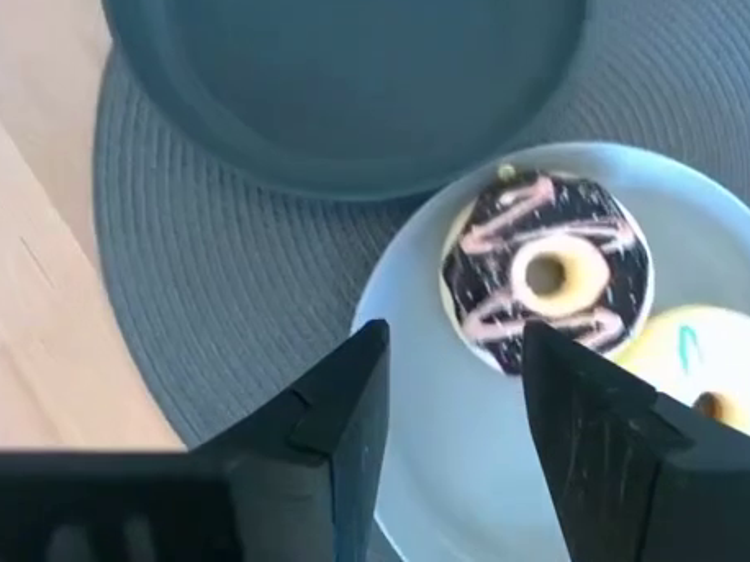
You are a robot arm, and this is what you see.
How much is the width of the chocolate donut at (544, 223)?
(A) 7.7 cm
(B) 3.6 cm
A
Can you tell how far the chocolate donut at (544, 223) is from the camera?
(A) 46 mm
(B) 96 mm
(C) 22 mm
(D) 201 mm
D
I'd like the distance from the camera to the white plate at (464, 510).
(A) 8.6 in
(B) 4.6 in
A
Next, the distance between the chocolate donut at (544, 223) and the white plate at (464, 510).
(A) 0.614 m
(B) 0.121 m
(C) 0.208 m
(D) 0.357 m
B
